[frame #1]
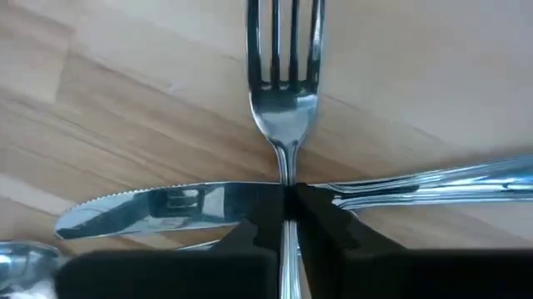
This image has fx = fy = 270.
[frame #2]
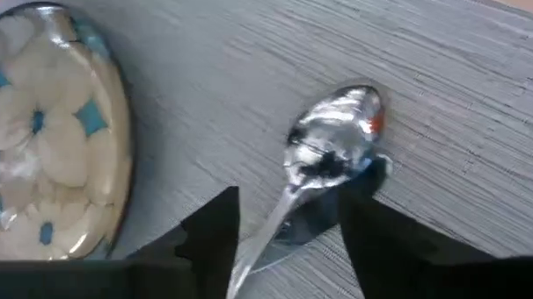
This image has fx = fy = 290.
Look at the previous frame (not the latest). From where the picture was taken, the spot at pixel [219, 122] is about 99 mm away.
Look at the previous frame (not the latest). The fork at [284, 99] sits 101 mm from the camera.
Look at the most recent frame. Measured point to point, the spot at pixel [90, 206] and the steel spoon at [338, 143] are 163 mm apart.
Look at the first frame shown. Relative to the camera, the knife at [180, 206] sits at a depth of 106 mm.
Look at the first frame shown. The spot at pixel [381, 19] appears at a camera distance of 94 mm.
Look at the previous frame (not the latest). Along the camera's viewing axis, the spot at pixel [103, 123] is 97 mm out.
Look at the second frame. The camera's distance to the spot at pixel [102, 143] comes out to 186 mm.
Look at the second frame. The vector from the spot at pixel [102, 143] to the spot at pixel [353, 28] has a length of 168 mm.
